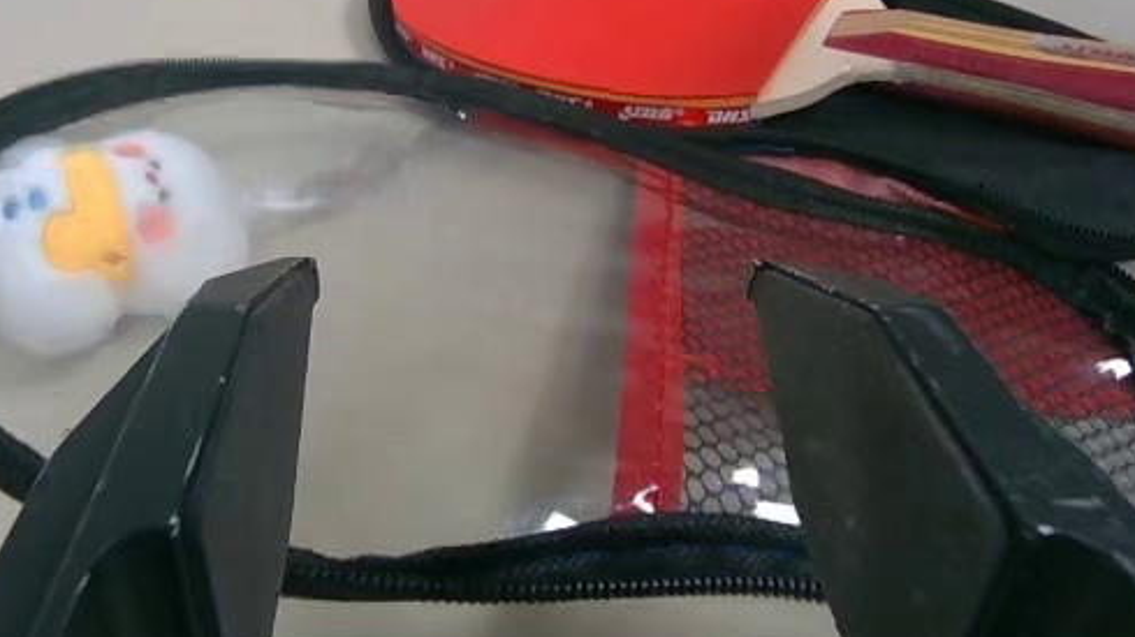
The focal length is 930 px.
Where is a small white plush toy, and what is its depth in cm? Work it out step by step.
Pixel: (72, 239)
Opposite edges: (53, 142), (120, 317)
Apparent span = sqrt((120 - 53)^2 + (317 - 142)^2) = 187 px
Real span ≈ 3.9 cm
Distance = focal length * real span / apparent span = 930 * 3.9 / 187 = 19.4 cm
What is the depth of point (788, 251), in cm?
21.5
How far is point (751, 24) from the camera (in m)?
0.278
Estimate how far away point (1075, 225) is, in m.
0.211
